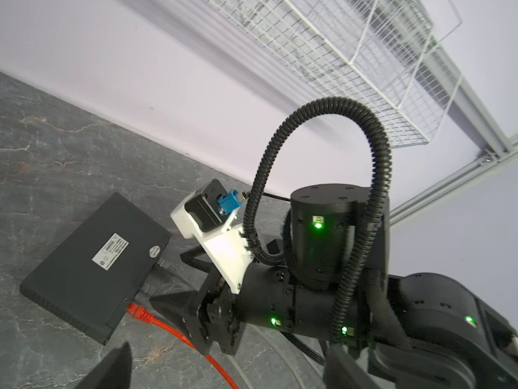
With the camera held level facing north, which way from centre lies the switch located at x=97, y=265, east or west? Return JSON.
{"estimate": "west"}
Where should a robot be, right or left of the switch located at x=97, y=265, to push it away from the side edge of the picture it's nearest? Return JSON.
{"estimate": "left"}
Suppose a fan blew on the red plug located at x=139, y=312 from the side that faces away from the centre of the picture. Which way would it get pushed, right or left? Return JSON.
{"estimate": "right"}
